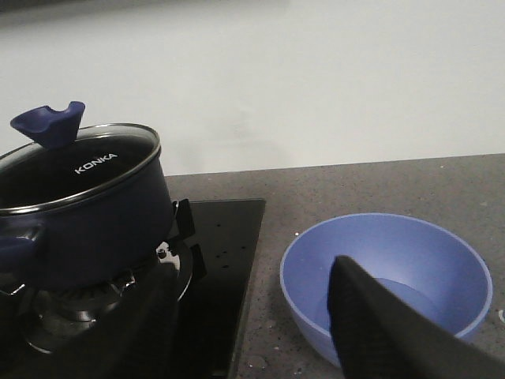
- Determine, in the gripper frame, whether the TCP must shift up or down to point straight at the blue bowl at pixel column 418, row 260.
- In the gripper's own frame, pointing straight at the blue bowl at pixel column 418, row 260 requires the gripper to move down.
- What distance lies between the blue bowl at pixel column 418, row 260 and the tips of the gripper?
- 26.8 centimeters away.
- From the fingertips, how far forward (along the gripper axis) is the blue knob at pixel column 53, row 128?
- Approx. 22.5 centimeters.
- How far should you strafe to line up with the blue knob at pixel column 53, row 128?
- Roughly 16.7 centimeters left for the blue knob at pixel column 53, row 128.
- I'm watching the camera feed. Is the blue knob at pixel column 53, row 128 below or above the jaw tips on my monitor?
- The blue knob at pixel column 53, row 128 appears above the jaw tips in the picture.
